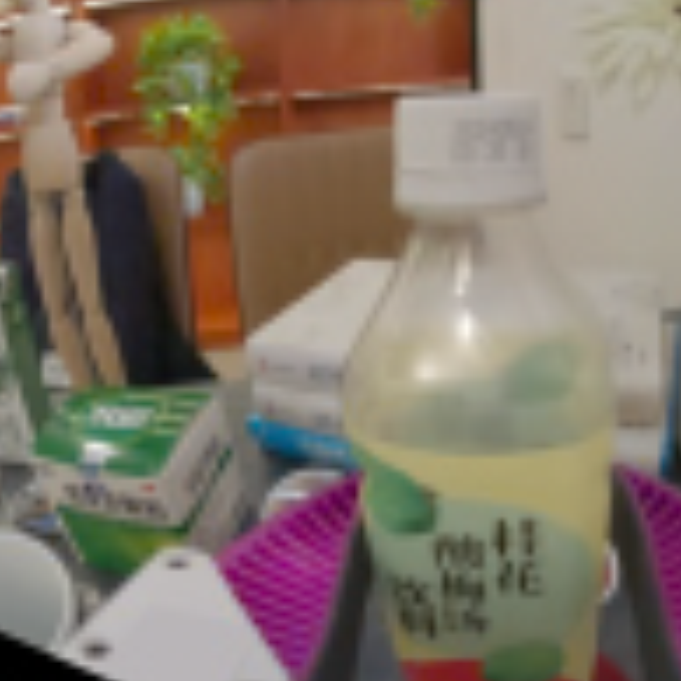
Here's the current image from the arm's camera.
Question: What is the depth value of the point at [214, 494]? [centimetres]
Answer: About 30.5 cm from the camera.

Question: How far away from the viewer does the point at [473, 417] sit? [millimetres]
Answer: Looks like 100 mm.

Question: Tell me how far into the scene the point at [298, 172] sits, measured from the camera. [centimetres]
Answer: The point at [298, 172] sits about 92.4 cm away.

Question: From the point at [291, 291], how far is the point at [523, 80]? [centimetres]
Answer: Estimated: 50.6 cm.

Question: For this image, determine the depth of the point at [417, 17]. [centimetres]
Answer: Close to 207.7 cm.

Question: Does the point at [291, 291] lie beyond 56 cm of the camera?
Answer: Yes.

